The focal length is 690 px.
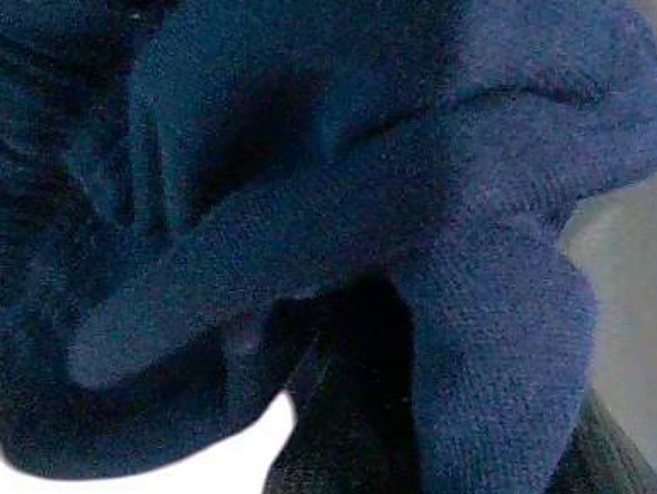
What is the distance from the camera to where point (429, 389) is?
0.195 ft

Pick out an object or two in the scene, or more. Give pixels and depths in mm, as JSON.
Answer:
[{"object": "navy cloth", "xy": [348, 171], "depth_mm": 63}]

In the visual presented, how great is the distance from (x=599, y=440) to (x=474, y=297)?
18mm

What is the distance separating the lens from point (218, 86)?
72 mm

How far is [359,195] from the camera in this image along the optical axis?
0.204ft

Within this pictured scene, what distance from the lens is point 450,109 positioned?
6.1cm

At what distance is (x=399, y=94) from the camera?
0.063 metres

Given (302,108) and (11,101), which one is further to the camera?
(11,101)

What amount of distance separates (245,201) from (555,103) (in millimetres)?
32

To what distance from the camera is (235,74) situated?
0.071 metres

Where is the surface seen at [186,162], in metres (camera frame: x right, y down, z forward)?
(-0.015, -0.009, 0.076)

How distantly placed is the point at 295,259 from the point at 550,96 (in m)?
0.029

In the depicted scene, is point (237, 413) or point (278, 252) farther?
point (237, 413)

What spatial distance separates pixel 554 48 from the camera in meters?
0.064

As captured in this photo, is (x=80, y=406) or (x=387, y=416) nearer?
(x=387, y=416)

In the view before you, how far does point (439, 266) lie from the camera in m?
0.060

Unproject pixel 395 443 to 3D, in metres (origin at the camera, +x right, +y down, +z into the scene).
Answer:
(0.006, 0.018, 0.061)
